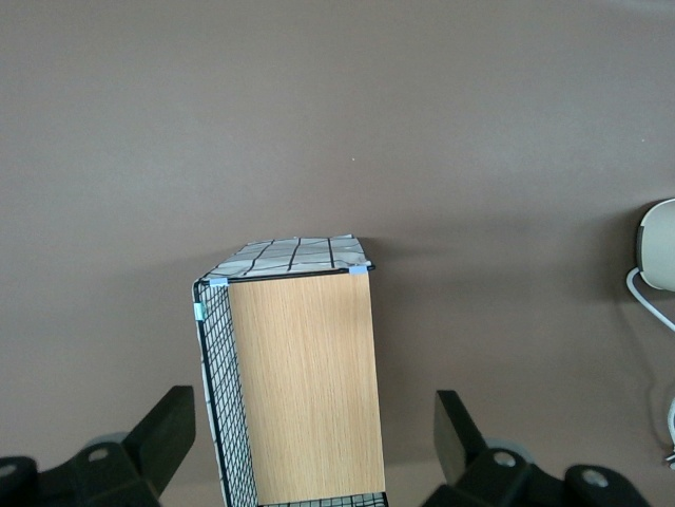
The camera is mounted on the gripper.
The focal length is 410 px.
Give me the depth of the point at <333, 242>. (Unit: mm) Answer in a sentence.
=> It's roughly 543 mm from the lens.
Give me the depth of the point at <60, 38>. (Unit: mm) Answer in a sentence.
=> It's roughly 532 mm from the lens.
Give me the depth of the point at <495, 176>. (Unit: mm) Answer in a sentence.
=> It's roughly 571 mm from the lens.
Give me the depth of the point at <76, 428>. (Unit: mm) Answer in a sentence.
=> It's roughly 602 mm from the lens.
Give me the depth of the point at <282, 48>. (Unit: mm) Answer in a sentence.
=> It's roughly 538 mm from the lens.
